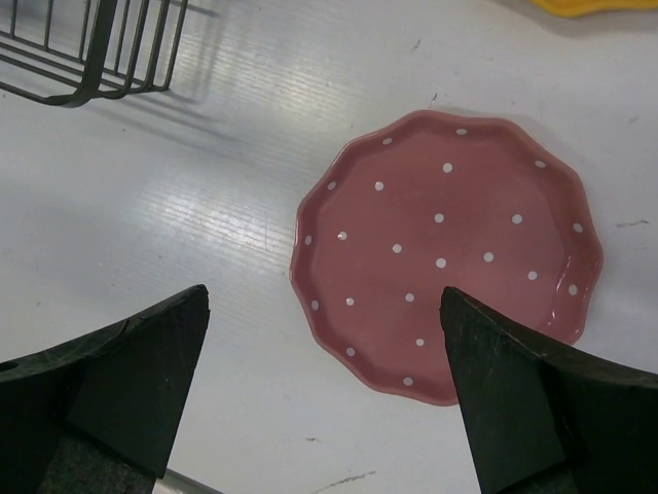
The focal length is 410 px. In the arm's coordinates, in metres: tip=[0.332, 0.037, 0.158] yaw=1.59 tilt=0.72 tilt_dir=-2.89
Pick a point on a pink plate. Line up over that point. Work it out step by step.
Pink plate: pixel (435, 201)
Spot straight below the gripper: (371, 237)
Error right in the picture: about 0.043 m
Error up in the picture: about 0.025 m
Picture right, in the arm's axes = (cos(yaw), sin(yaw)) = (cos(1.59), sin(1.59)) = (-0.019, 1.000)
Picture up, in the arm's axes = (-sin(yaw), cos(yaw)) = (-1.000, -0.019)
Move = error right * picture right + error up * picture up = 0.043 * (-0.019, 1.000) + 0.025 * (-1.000, -0.019) = (-0.026, 0.043) m
Target = tip + move = (0.332, 0.037) + (-0.026, 0.043) = (0.306, 0.080) m
Length of the move = sqrt((-0.026)^2 + 0.043^2) = 0.050 m
Lined up to begin with (within 0.02 m)? 0.050 >= 0.02, so no
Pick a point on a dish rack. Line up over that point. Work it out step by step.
Dish rack: pixel (69, 51)
Spot straight below the gripper: (371, 237)
Error right in the picture: about -0.230 m
Error up in the picture: about 0.136 m
Picture right, in the arm's axes = (cos(yaw), sin(yaw)) = (cos(1.59), sin(1.59)) = (-0.019, 1.000)
Picture up, in the arm's axes = (-sin(yaw), cos(yaw)) = (-1.000, -0.019)
Move = error right * picture right + error up * picture up = -0.230 * (-0.019, 1.000) + 0.136 * (-1.000, -0.019) = (-0.132, -0.233) m
Target = tip + move = (0.332, 0.037) + (-0.132, -0.233) = (0.200, -0.196) m
Length of the move = sqrt((-0.132)^2 + (-0.233)^2) = 0.268 m
Lined up to begin with (within 0.02 m)? 0.268 >= 0.02, so no
